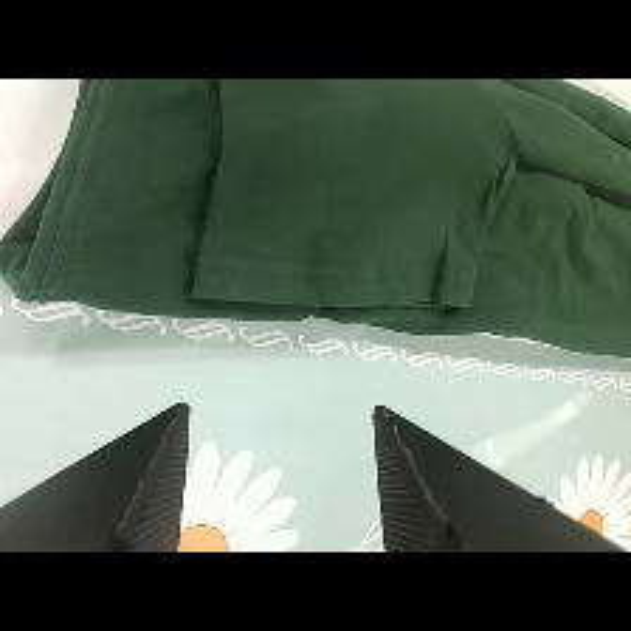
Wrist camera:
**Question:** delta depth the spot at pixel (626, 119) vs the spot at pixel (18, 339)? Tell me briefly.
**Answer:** About 6.2 inches further away.

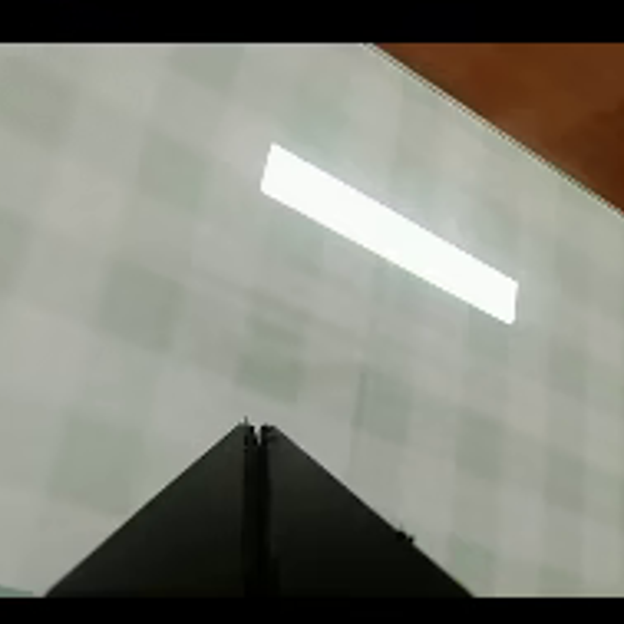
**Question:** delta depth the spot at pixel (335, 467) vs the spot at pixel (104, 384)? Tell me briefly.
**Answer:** About 2.4 inches further away.

